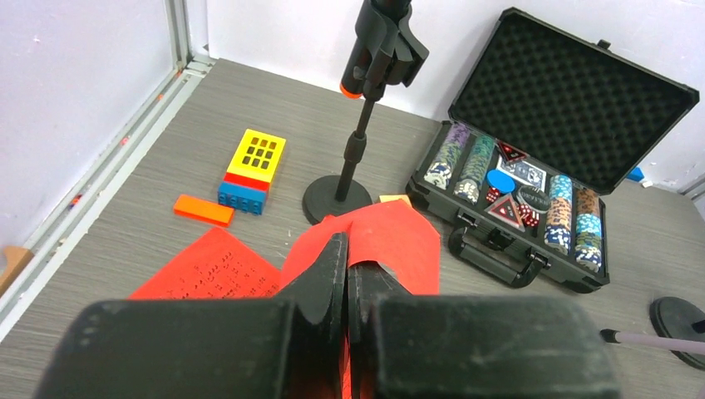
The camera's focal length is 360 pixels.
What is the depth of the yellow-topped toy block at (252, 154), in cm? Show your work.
Real span ≈ 6.7 cm
Edge pixels: (236, 149), (278, 162)
Span in pixels = √((278 - 236)² + (162 - 149)²) = 44 px
Distance from the camera = focal length · real span / span in pixels = 360 · 6.7 / 44 = 54.8 cm
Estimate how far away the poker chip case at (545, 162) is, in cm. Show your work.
Real span ≈ 41.6 cm
Edge pixels: (487, 272), (609, 45)
Span in pixels = √((609 - 487)² + (272 - 45)²) = 258 px
Distance from the camera = focal length · real span / span in pixels = 360 · 41.6 / 258 = 58.0 cm
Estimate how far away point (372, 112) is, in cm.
73.8
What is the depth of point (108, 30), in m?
0.516
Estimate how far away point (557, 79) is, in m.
0.621
